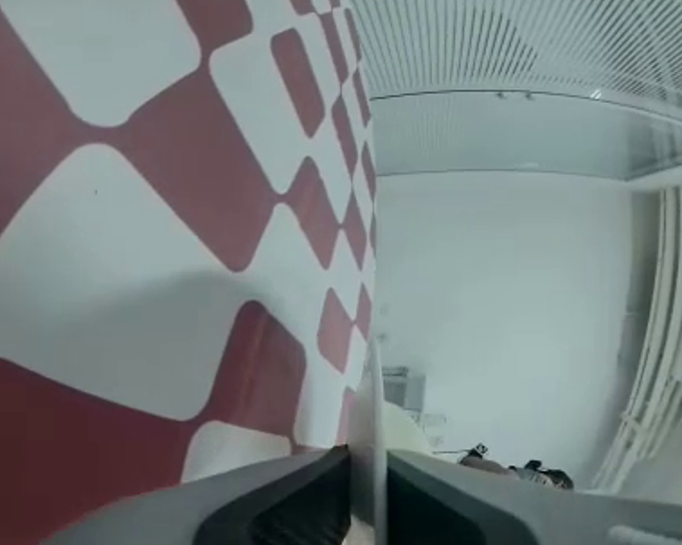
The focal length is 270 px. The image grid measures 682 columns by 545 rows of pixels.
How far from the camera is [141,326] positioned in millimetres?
79

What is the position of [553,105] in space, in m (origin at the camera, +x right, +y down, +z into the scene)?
(0.812, -0.708, 0.841)

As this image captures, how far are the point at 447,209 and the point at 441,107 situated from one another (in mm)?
1219

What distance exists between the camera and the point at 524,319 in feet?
6.63

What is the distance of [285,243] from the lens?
0.17m

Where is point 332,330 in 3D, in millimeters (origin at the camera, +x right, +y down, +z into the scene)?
(-9, 52, 241)

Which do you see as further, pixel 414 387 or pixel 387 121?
pixel 414 387

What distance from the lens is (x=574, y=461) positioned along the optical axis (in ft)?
6.12

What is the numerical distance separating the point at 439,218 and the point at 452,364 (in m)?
1.31

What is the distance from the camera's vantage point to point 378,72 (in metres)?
0.81

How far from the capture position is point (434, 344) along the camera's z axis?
2300 mm

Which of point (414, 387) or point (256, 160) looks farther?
point (414, 387)

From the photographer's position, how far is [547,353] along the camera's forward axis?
1.96 meters

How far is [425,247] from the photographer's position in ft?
7.34

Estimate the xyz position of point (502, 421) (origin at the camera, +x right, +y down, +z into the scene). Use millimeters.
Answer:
(1597, 1437, 2128)

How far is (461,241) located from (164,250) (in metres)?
2.31

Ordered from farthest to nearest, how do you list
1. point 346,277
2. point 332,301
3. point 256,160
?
point 346,277, point 332,301, point 256,160

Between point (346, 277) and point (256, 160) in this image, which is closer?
point (256, 160)

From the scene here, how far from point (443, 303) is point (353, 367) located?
214.4 centimetres

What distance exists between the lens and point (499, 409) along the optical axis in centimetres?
213.6

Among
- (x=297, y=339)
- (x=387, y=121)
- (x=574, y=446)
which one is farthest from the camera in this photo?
(x=574, y=446)

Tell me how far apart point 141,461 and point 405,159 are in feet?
6.26

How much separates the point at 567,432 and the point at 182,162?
11.123ft
